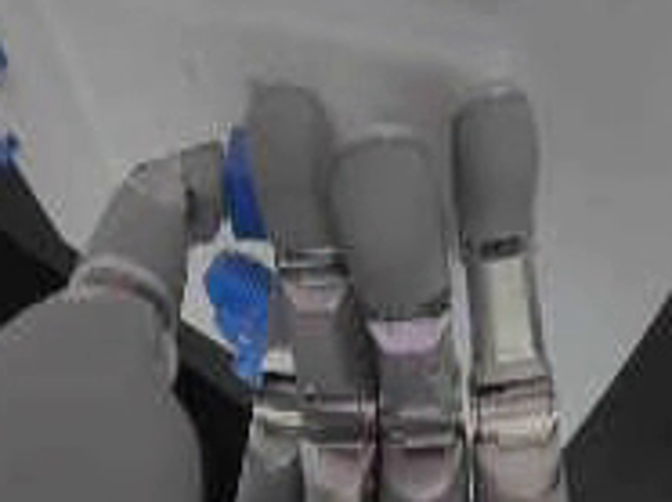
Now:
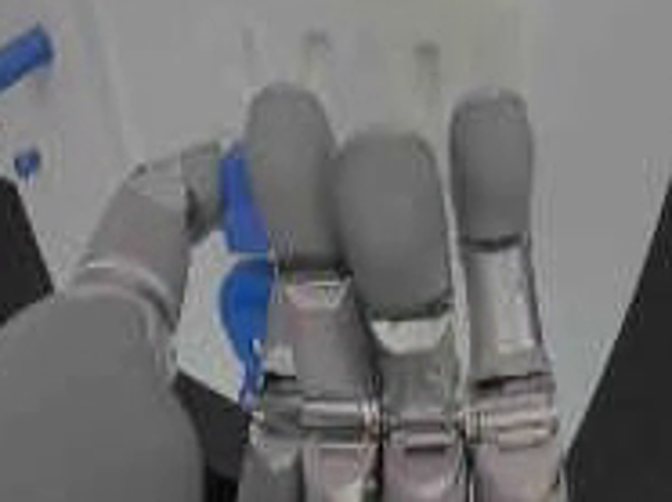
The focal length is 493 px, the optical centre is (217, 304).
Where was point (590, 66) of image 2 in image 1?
[602, 152]
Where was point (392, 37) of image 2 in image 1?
[357, 90]
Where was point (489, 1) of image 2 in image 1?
[477, 67]
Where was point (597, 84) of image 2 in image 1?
[609, 172]
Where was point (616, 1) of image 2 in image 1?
[644, 87]
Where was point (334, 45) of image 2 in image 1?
[291, 88]
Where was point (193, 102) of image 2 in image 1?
[153, 116]
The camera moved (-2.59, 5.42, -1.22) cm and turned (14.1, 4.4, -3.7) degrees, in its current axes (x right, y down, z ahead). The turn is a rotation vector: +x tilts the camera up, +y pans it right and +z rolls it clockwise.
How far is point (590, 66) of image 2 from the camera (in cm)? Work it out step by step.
Same point in image 1: (602, 152)
Lens distortion: too large to triangulate
Estimated depth ≈ 10.8 cm
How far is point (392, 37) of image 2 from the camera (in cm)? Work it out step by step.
Same point in image 1: (357, 90)
Lens distortion: too large to triangulate
Estimated depth ≈ 13.7 cm
